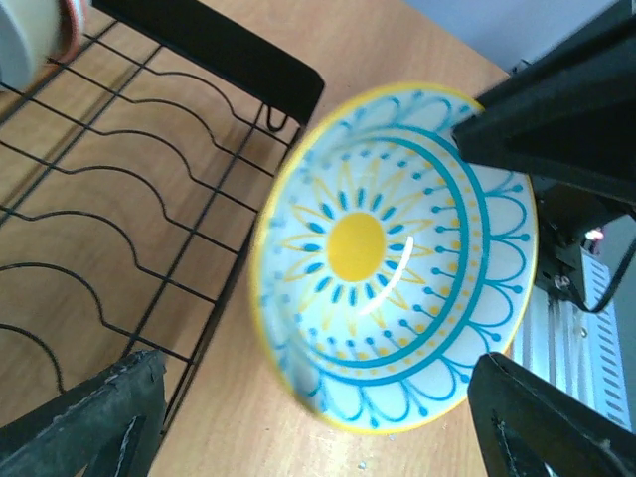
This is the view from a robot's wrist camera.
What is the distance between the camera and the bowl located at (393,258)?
178 millimetres
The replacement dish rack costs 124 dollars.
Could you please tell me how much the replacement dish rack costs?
The replacement dish rack costs 124 dollars.
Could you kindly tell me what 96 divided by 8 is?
96 divided by 8 is 12.
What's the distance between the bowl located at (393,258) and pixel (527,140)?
72 millimetres
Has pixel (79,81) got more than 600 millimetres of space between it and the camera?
no
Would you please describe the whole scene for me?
A white dish with a blue and yellow floral pattern is tilted in the middle of the view, next to a black wire rack with wavy bars. Dark gripper parts reach in from the edges, and a wooden surface lies underneath. Some metallic equipment is visible on the right side.
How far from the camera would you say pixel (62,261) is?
227 millimetres
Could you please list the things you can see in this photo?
I can see a patterned dish, a black wire rack, part of a light-coloured cup-like object, a wooden surface and dark gripper parts.
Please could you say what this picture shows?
The picture shows a decorated dish tilted beside a black wire rack above a wooden surface, with dark gripper parts around the edges.
